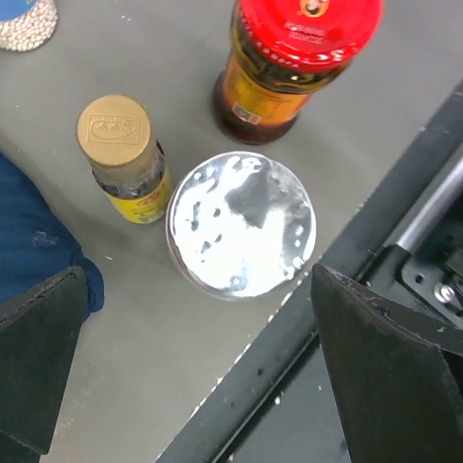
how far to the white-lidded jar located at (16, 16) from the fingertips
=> roughly 23 cm
